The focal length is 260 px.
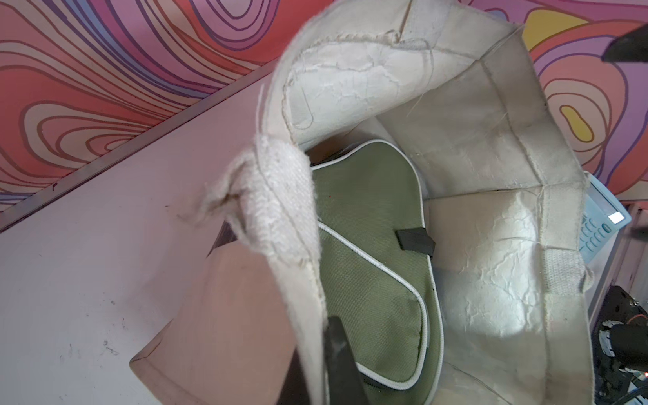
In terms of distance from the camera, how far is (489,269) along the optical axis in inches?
11.52

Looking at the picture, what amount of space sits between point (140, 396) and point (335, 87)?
0.400 metres

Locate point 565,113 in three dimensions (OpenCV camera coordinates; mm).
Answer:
(534, -186, 580)

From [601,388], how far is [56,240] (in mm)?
848

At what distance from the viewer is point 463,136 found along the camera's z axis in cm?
28.2

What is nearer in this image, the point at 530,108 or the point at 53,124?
the point at 530,108

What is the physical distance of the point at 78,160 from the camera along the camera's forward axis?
39.1cm

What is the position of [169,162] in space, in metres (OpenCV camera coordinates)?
(-0.248, -0.062, 0.416)

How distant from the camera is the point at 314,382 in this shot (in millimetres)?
72

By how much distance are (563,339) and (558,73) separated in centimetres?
55.5

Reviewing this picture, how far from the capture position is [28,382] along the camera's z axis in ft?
1.008

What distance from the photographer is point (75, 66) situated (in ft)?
1.004

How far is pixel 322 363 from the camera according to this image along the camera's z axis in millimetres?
76

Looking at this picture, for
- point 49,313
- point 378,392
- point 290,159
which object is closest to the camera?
point 290,159

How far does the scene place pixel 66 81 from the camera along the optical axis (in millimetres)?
310

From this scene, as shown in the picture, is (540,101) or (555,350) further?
(555,350)

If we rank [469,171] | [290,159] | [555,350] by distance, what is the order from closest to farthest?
[290,159] < [555,350] < [469,171]

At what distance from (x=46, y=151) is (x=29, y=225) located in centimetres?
9.7

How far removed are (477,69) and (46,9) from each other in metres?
0.427

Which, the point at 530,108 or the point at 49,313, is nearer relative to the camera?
the point at 530,108

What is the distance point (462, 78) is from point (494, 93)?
30mm

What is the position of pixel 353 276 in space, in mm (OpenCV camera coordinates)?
(24, 57, 224)

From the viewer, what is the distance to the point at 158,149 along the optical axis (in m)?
0.419
